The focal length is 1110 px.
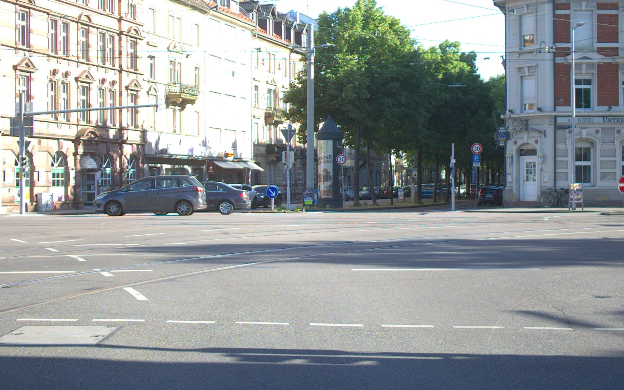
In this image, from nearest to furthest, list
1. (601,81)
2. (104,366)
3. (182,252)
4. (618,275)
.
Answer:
(104,366)
(618,275)
(182,252)
(601,81)

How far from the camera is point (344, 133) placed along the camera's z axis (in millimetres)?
64994

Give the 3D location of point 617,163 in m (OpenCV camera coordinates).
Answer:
(15.87, -1.39, 57.52)

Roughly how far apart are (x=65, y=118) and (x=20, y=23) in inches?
285

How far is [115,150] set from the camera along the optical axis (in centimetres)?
7166

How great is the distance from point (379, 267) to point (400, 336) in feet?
23.6

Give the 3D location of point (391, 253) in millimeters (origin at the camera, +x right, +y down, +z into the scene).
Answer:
(1456, 1122, 19948)

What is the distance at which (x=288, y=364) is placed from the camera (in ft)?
28.7

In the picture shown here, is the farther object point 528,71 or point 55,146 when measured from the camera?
point 55,146

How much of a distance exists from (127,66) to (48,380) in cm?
6649

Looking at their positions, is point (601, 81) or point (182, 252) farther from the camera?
point (601, 81)

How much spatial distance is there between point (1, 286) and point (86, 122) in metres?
54.5

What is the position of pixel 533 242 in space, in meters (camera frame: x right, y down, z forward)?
(4.69, 1.08, 23.32)

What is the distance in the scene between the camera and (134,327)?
10.5m

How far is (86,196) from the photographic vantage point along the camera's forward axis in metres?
67.6

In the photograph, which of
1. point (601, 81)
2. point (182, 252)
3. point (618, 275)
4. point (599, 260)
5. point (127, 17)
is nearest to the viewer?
point (618, 275)

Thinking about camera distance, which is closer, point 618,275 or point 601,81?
point 618,275

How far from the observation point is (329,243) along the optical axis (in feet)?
75.4

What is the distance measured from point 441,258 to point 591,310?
689 cm

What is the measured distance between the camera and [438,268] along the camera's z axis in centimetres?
1729

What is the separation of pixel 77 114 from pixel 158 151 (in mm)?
10902

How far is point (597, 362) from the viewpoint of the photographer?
29.6 feet

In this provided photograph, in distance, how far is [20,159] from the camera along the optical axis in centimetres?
6040
